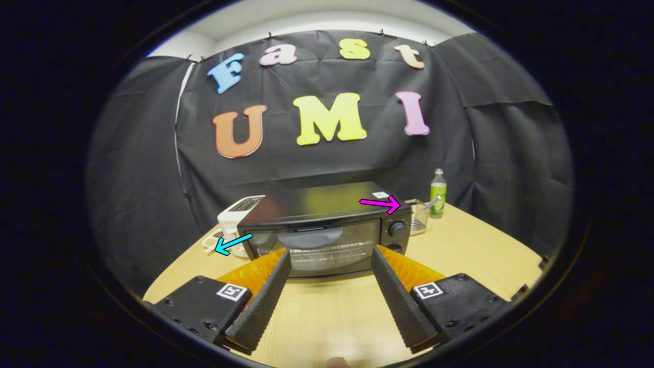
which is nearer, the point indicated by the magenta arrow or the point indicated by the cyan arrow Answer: point indicated by the magenta arrow
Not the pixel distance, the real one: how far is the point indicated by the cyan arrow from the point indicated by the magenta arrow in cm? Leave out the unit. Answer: 54.5
